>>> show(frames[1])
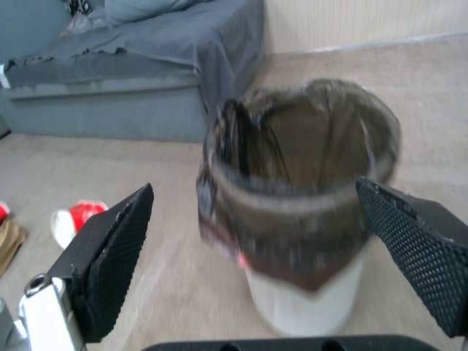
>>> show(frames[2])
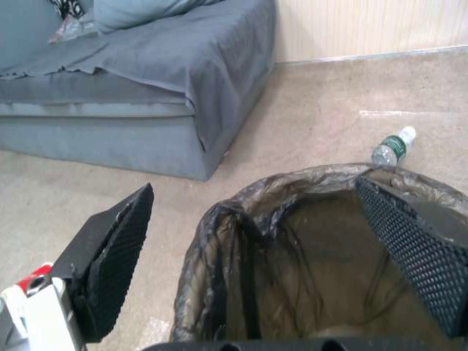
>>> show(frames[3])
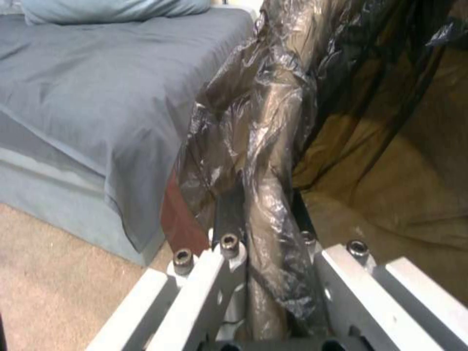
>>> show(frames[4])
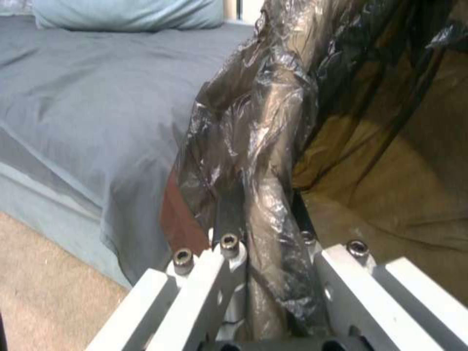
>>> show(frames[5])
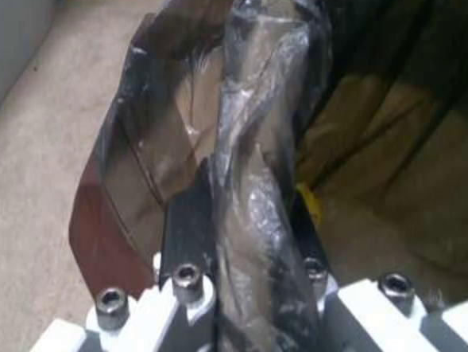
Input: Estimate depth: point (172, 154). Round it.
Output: Roughly 16cm.
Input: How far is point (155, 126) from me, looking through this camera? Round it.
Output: Roughly 16cm.
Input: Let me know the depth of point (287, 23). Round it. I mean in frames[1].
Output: Roughly 141cm.
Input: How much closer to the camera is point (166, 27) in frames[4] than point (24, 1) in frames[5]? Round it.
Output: 16cm.
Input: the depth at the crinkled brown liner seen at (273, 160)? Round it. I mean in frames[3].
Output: Roughly 10cm.
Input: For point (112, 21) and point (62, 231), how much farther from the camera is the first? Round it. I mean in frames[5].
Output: Roughly 56cm.
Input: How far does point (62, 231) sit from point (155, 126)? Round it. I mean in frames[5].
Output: Roughly 53cm.
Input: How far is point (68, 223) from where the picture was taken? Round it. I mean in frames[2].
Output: Roughly 79cm.
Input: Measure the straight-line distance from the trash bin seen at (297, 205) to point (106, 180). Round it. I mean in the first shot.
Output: Roughly 85cm.
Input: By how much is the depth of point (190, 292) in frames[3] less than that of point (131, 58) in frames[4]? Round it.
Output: 53cm.
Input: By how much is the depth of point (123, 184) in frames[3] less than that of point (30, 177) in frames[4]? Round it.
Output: 6cm.
